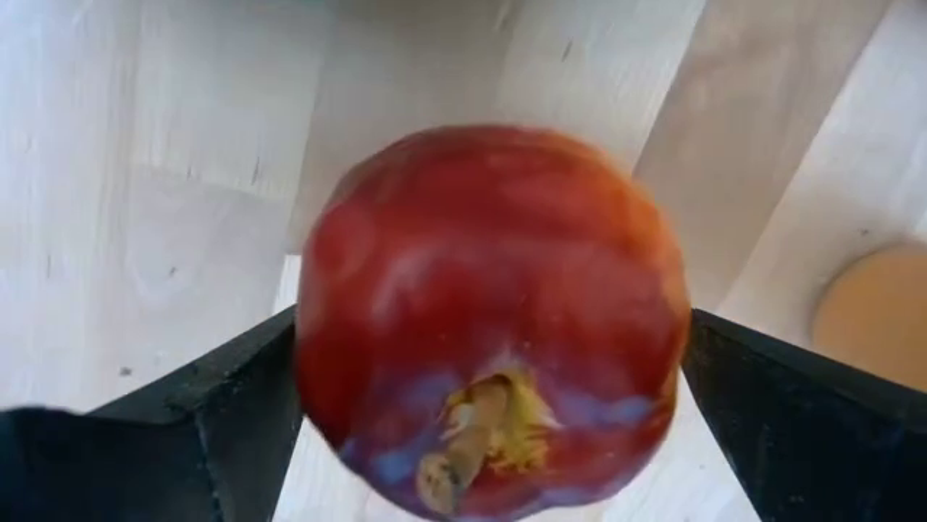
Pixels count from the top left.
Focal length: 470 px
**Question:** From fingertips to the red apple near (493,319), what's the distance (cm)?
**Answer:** 3.9 cm

